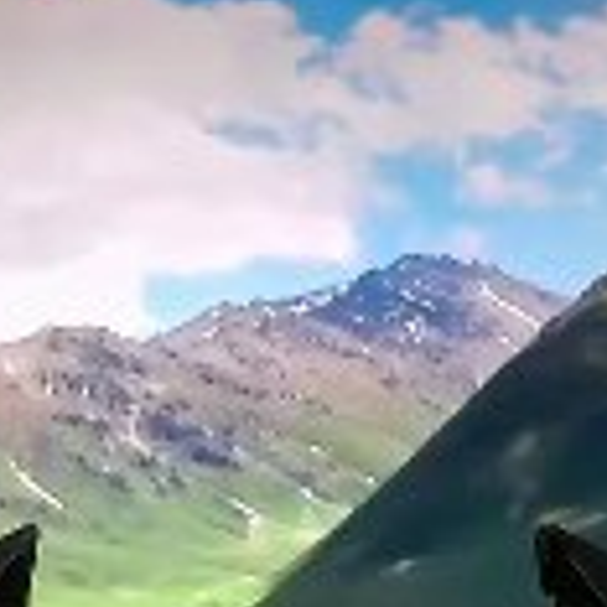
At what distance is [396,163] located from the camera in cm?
50.5

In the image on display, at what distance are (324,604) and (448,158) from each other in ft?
0.61

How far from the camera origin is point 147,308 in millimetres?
479

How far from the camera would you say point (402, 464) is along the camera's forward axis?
456 mm

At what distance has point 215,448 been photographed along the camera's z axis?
457 mm

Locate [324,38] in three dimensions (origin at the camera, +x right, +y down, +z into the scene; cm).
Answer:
(0.9, -11.1, 52.8)

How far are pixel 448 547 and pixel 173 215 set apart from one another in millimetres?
167

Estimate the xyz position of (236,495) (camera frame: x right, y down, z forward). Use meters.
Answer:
(-0.024, 0.070, 0.450)

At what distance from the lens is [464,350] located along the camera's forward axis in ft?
1.56

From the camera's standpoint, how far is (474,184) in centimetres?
50.2

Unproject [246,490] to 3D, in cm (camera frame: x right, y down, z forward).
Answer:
(-2.1, 6.8, 45.1)

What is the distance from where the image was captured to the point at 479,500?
451mm

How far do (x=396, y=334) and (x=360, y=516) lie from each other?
0.07 meters

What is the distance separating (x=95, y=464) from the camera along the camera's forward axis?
45.3 centimetres

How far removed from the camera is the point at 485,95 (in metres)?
0.52

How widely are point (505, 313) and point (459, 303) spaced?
0.02 meters

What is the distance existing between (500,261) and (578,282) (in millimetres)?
31

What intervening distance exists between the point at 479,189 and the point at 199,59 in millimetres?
128
